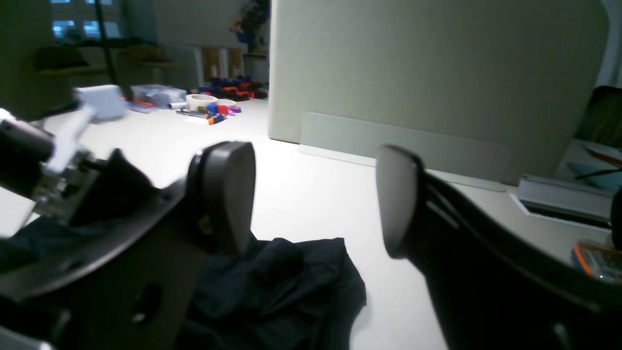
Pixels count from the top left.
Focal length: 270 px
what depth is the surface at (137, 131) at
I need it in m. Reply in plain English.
Roughly 0.711 m from the viewpoint.
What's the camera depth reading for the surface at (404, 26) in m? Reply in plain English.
I'd say 0.584 m.
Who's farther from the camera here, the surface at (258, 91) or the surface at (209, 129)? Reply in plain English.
The surface at (258, 91) is farther.
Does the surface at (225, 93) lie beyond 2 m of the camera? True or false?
False
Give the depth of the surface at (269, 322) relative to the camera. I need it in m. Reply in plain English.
0.282 m or so.
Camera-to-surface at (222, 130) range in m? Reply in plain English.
Close to 0.779 m.
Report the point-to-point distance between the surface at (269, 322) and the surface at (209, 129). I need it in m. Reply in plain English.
Roughly 0.625 m.
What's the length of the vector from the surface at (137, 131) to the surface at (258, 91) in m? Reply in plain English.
That's roughly 0.600 m.
